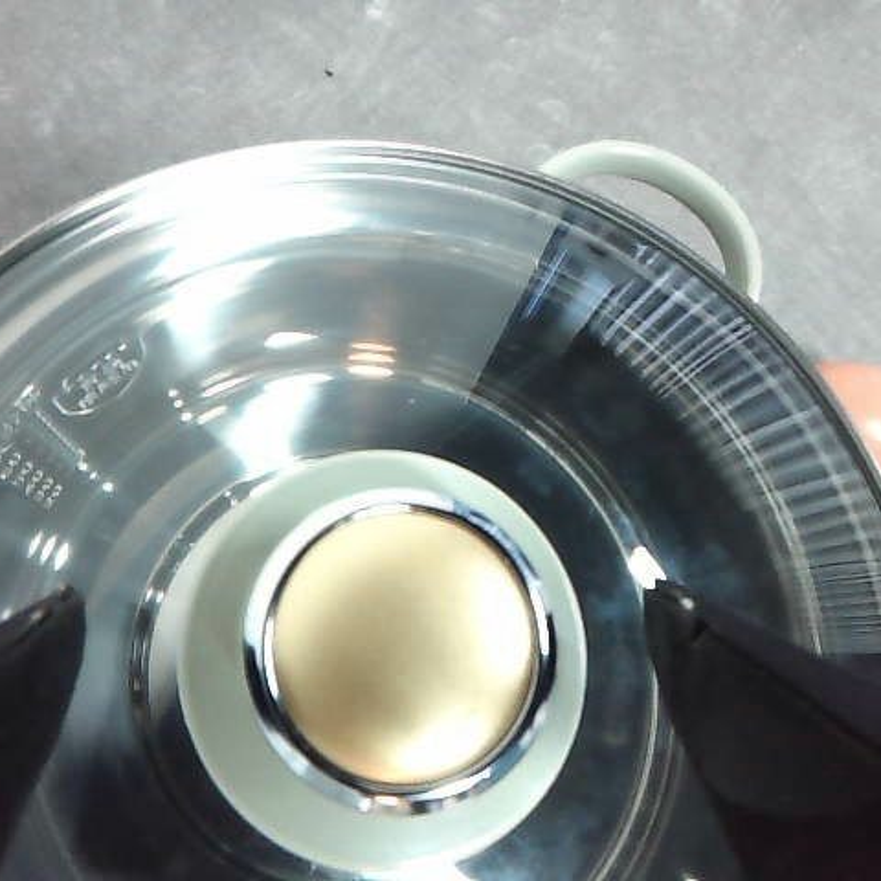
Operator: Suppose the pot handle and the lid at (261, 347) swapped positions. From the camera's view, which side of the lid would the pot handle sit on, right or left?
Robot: Left.
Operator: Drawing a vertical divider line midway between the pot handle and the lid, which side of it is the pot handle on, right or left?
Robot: Right.
